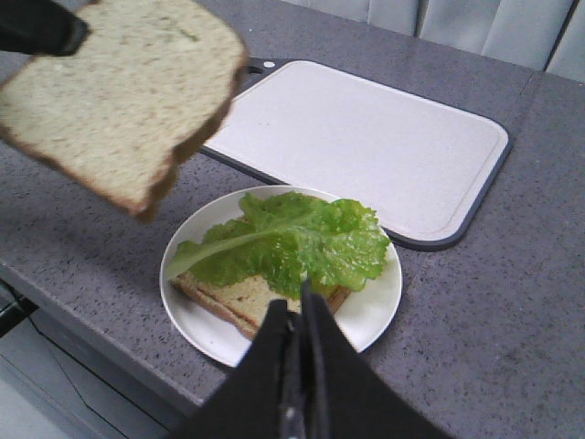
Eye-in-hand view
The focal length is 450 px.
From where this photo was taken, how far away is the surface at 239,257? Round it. 34 cm
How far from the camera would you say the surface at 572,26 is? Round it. 60 cm
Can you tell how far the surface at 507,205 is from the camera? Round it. 44 cm
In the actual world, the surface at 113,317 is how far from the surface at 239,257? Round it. 10 cm
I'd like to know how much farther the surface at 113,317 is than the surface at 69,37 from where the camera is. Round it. 7 cm
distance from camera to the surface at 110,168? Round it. 23 cm
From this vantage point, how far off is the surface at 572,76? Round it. 64 cm
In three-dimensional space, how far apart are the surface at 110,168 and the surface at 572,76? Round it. 66 cm
